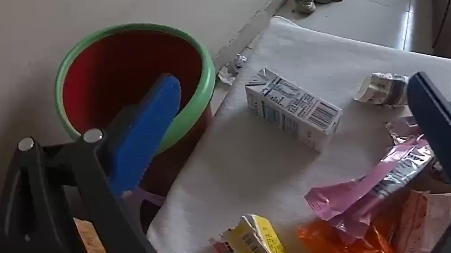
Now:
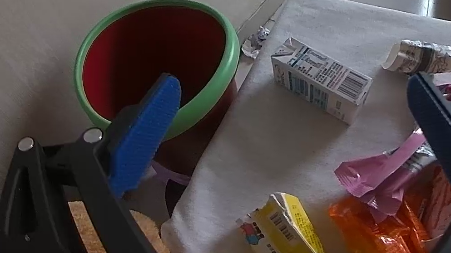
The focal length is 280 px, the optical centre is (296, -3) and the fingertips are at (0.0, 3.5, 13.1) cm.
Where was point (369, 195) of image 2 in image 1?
[337, 219]
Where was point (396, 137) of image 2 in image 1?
[365, 164]
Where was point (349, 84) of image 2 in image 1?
[320, 114]
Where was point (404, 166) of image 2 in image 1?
[371, 192]
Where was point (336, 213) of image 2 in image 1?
[306, 235]
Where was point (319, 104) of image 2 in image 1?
[291, 132]
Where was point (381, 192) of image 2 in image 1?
[349, 217]
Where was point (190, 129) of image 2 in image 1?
[170, 149]
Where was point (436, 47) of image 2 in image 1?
[407, 79]
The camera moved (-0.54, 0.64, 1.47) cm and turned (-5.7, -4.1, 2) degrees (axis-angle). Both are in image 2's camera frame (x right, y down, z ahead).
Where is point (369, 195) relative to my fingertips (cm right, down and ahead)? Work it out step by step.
Same point in image 1: (337, 219)
Lens distortion: too large to triangulate
Depth ≈ 18.5 cm
Right of the camera ≈ 6.1 cm
Down from the camera ≈ 16.6 cm
From the fingertips = (right, down, depth) - fingertips = (6.1, 16.6, 18.5) - (0.0, 3.5, 13.1) = (6.1, 13.1, 5.4) cm
Between the fingers? no
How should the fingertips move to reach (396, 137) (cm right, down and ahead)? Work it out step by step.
Same point in image 1: (365, 164)
Lens distortion: too large to triangulate
Depth ≈ 27.3 cm
Right of the camera ≈ 11.4 cm
Down from the camera ≈ 15.8 cm
From the fingertips = (right, down, depth) - fingertips = (11.4, 15.8, 27.3) - (0.0, 3.5, 13.1) = (11.4, 12.3, 14.2) cm
Between the fingers? no
